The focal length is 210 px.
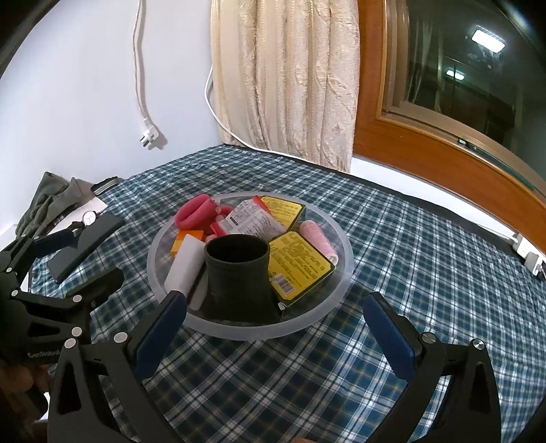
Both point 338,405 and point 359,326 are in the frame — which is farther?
point 359,326

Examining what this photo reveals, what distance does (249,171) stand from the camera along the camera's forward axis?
0.48 m

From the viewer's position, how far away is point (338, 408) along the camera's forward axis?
0.12 metres

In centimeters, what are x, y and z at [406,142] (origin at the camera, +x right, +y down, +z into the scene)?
(30.3, -20.3, 38.7)

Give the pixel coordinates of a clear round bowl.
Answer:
(345, 245)

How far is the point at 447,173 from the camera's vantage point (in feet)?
1.15

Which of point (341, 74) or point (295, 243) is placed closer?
point (295, 243)

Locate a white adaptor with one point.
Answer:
[529, 254]

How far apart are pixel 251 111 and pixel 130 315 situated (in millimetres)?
570

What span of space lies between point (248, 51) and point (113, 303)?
60.4cm

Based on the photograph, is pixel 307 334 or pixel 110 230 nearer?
pixel 307 334

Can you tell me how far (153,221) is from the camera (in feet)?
1.00

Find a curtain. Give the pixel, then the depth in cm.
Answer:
(287, 75), 41.7 cm

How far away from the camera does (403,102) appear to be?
0.42m

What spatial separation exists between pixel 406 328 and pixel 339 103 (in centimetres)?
48.7

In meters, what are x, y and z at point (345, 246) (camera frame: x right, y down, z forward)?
(0.079, 0.017, 0.228)

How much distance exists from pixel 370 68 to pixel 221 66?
0.41 m

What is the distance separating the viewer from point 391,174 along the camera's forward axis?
17.80 inches

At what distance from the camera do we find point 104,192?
399 millimetres

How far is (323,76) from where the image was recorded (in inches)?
15.30

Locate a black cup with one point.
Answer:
(237, 269)
